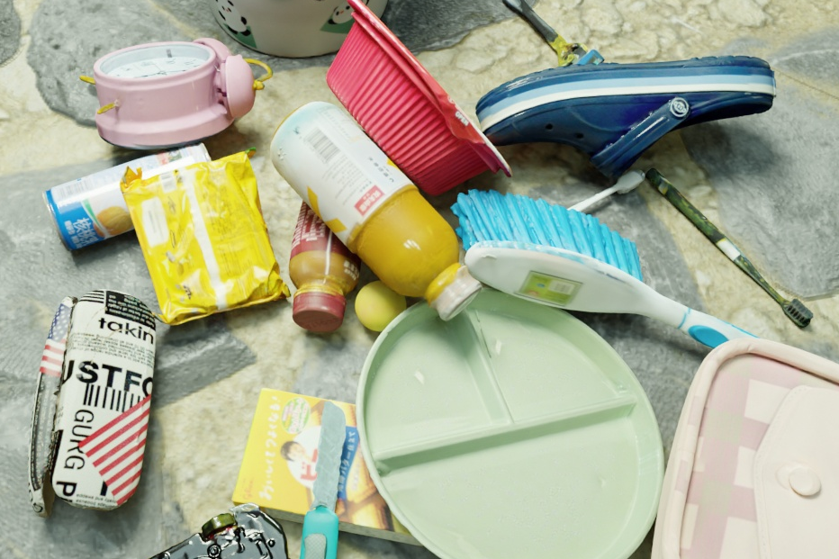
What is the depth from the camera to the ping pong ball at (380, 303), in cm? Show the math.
Edges: (365, 327), (401, 295)
Actual size parallel to the image plane ≈ 3.8 cm
Apparent size = sqrt((401 - 365)^2 + (327 - 295)^2) = 48 px
Focal length ≈ 830 px
Depth = focal length * actual size / apparent size = 830 * 3.8 / 48 = 65.7 cm
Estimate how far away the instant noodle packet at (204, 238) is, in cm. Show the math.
Edges: (189, 165), (227, 311)
Actual size parallel to the image plane ≈ 11.9 cm
Apparent size = sqrt((227 - 189)^2 + (311 - 165)^2) = 151 px
Depth = focal length * actual size / apparent size = 830 * 11.9 / 151 = 65.4 cm
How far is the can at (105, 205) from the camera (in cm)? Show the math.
Edges: (49, 212), (210, 159)
Actual size parallel to the image plane ≈ 14.0 cm
Apparent size = sqrt((210 - 49)^2 + (212 - 159)^2) = 169 px
Depth = focal length * actual size / apparent size = 830 * 14.0 / 169 = 68.8 cm
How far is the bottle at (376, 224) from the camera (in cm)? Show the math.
Edges: (285, 119), (464, 309)
Actual size parallel to the image plane ≈ 19.3 cm
Apparent size = sqrt((464 - 285)^2 + (309 - 119)^2) = 261 px
Depth = focal length * actual size / apparent size = 830 * 19.3 / 261 = 61.4 cm
